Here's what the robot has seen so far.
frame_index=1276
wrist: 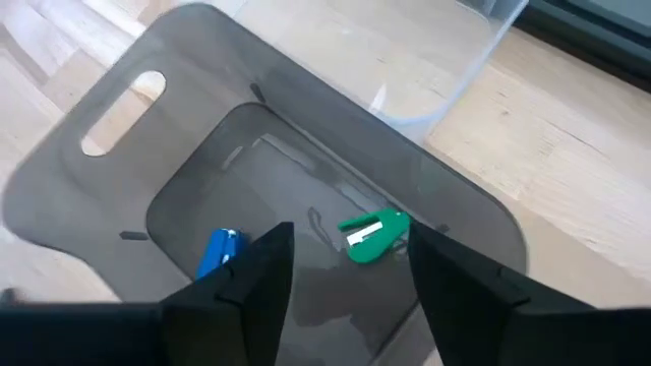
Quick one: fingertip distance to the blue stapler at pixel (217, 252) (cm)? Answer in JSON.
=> {"estimate_cm": 12.1}
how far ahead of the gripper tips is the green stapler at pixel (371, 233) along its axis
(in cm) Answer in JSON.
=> {"estimate_cm": 7.3}
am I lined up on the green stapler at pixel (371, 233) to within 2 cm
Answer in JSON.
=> {"estimate": false}
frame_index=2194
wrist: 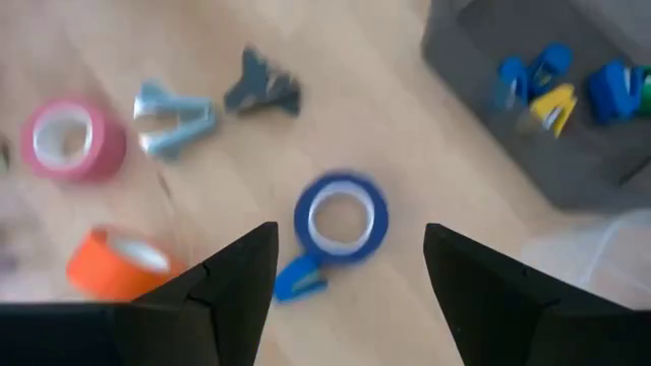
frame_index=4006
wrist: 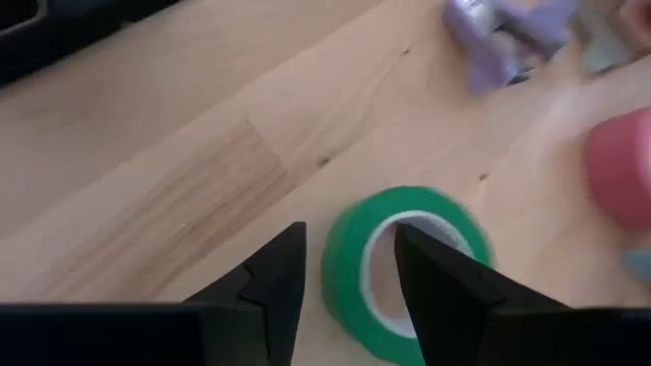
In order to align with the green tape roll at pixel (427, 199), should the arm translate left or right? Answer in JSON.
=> {"estimate": "right"}
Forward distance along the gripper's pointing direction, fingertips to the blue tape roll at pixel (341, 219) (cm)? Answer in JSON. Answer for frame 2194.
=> {"estimate_cm": 11.8}
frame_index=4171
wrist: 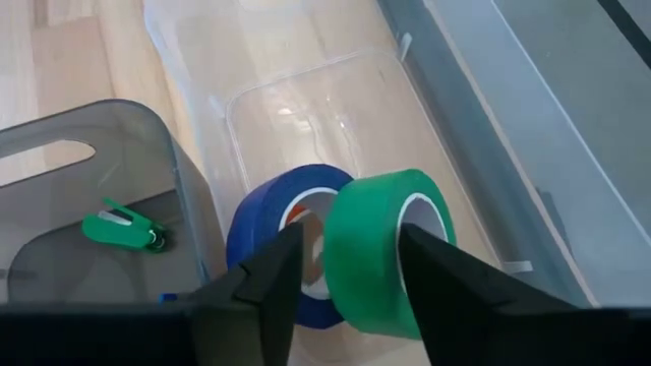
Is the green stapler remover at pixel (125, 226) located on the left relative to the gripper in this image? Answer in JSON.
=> {"estimate": true}
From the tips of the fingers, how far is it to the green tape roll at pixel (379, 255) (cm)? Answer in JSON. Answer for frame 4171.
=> {"estimate_cm": 1.1}
